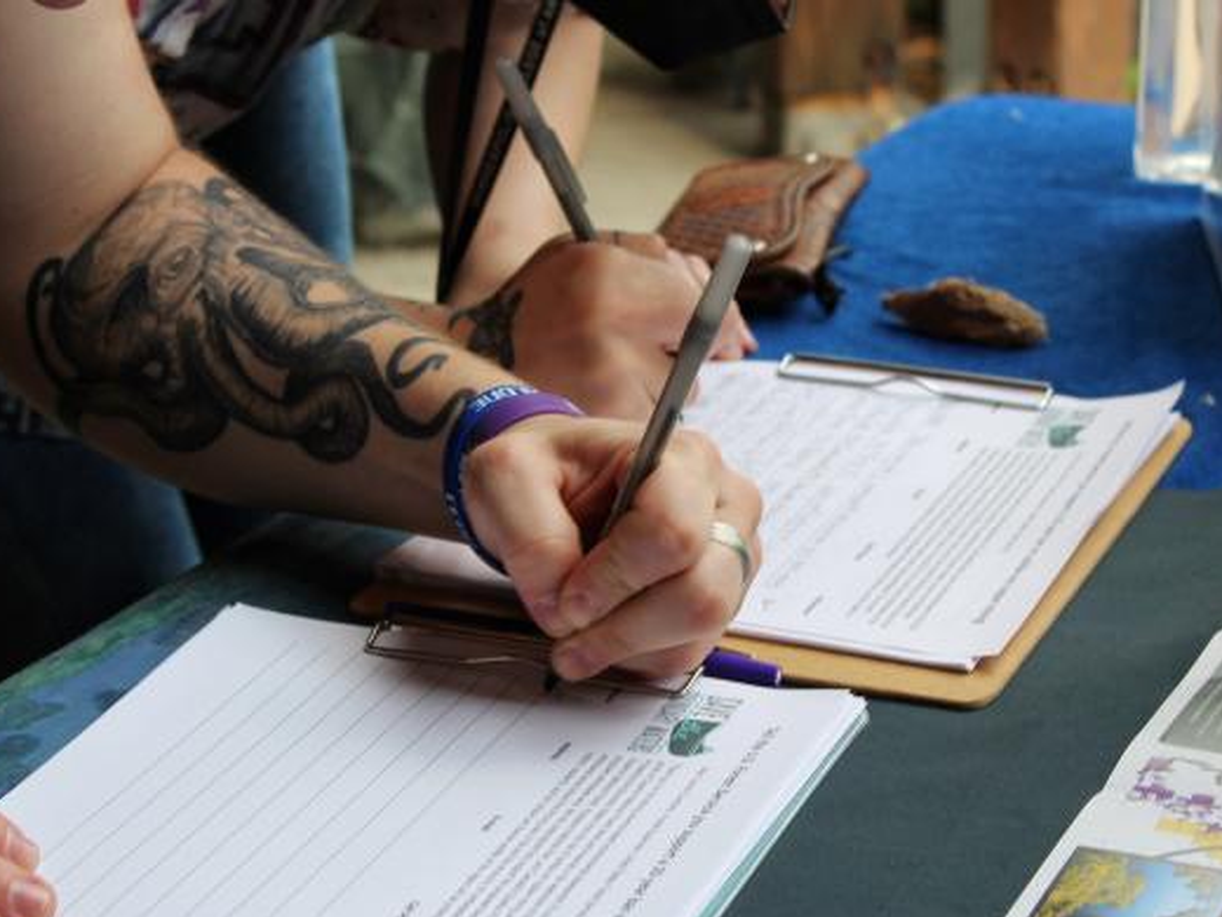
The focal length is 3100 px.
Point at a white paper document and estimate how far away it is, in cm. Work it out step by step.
Location: (917, 504)
Opposite edges: (767, 513), (1124, 485)
Span in the image = sqrt((1124 - 767)**2 + (513 - 485)**2) = 358 px
True span ~ 13.6 cm
Distance = focal length * true span / span in the image = 3100 * 13.6 / 358 = 117.8 cm
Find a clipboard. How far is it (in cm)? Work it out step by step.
Location: (873, 666)
Opposite edges: (351, 610), (1162, 476)
Span in the image = sqrt((1162 - 351)**2 + (610 - 476)**2) = 822 px
True span ~ 28.7 cm
Distance = focal length * true span / span in the image = 3100 * 28.7 / 822 = 108.2 cm
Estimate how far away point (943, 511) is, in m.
1.167
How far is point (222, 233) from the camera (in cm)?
118.2
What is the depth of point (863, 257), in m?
1.462
